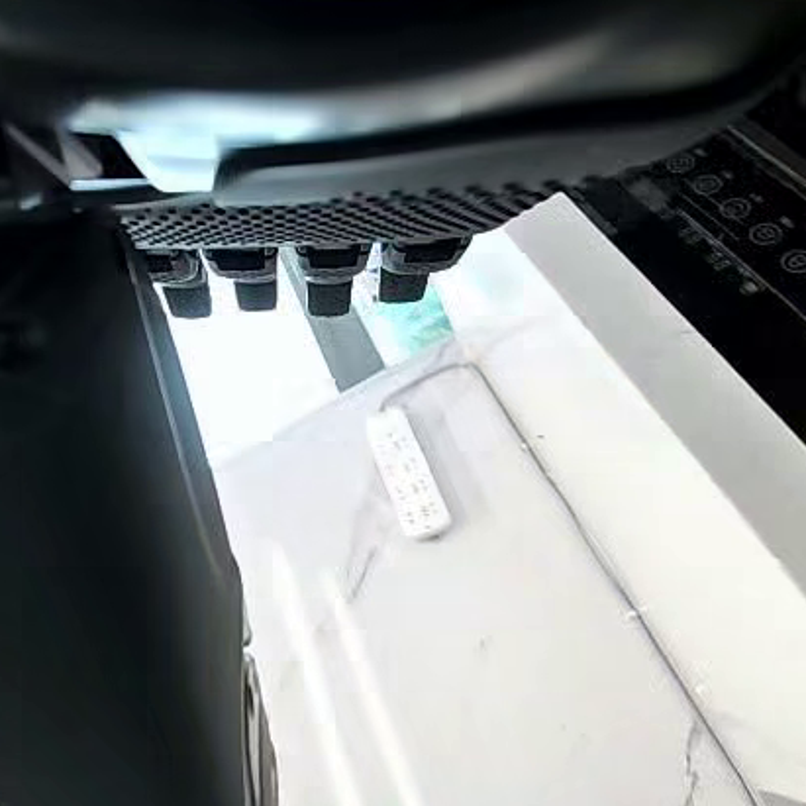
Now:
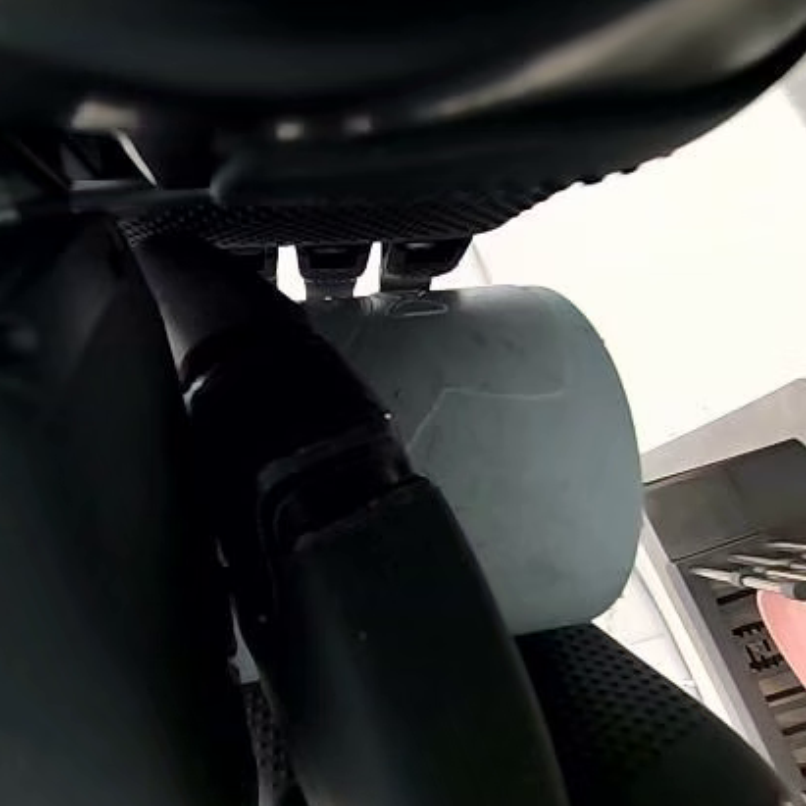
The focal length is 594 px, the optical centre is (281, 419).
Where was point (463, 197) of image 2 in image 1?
on the gripper
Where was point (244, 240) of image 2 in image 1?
on the gripper
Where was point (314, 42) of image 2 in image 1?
on the gripper
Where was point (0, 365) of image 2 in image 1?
on the gripper
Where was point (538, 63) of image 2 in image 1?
on the gripper
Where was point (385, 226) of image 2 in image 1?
on the gripper
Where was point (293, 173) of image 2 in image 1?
on the gripper
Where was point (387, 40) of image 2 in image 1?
on the gripper
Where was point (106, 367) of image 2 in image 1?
on the gripper
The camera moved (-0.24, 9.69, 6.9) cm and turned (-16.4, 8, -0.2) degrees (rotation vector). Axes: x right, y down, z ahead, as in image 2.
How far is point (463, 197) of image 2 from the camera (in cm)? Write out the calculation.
In image 1: it moves with the camera, so can't triangulate
Estimated depth ≈ 7.1 cm
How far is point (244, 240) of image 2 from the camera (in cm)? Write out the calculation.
In image 1: it moves with the camera, so can't triangulate
Estimated depth ≈ 8.4 cm
